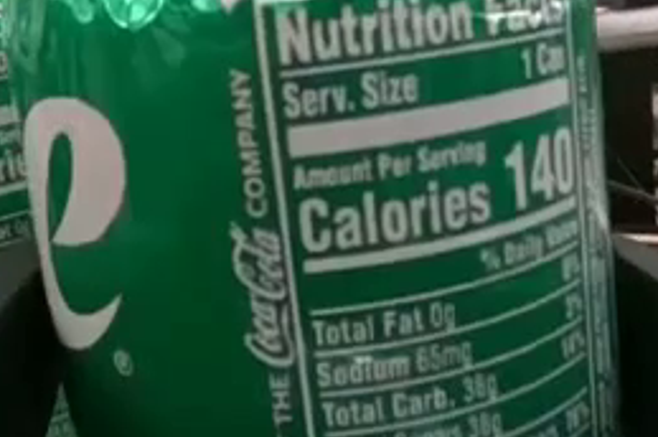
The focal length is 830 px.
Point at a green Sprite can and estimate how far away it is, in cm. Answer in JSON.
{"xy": [298, 31], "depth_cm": 6.9}
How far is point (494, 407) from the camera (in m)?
0.076
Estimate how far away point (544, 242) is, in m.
0.077
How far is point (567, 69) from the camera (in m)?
0.078
